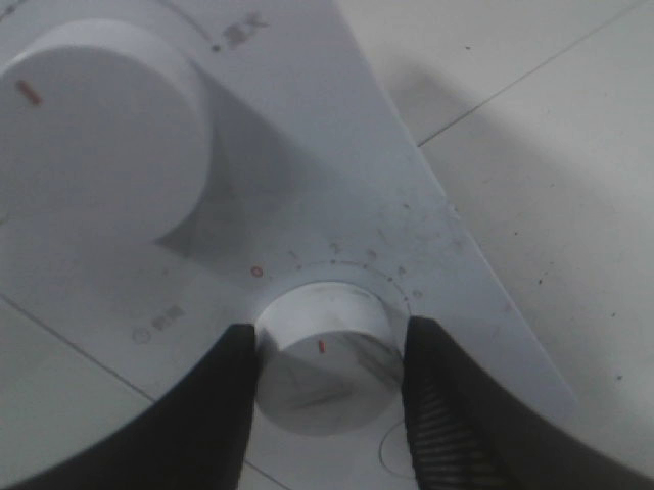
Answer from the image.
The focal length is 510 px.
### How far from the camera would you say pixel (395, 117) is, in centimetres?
10.9cm

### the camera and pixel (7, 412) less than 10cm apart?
Nope

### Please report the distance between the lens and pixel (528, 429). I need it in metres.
0.074m

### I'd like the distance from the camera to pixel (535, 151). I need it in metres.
0.318m

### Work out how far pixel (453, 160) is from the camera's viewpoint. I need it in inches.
14.2in

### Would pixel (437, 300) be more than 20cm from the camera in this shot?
Nope

